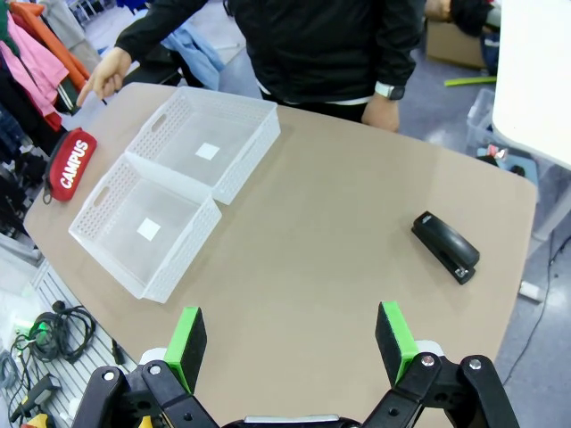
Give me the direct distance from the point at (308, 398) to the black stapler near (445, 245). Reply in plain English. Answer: In the real scene, the point at (308, 398) and the black stapler near (445, 245) are separated by 0.287 m, point to point.
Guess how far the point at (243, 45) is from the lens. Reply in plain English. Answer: The distance from the camera to the point at (243, 45) is 2.587 m.
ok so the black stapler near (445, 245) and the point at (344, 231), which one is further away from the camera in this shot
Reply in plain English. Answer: For the black stapler near (445, 245) versus the point at (344, 231), the deeper object is the point at (344, 231).
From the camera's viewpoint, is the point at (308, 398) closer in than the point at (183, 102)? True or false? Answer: True.
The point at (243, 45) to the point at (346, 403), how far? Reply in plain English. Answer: The point at (243, 45) and the point at (346, 403) sit about 2.878 m from each other.
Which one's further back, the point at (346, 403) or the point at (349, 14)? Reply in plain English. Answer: Depth comparison of the point at (346, 403) and the point at (349, 14): the farther is the point at (349, 14).
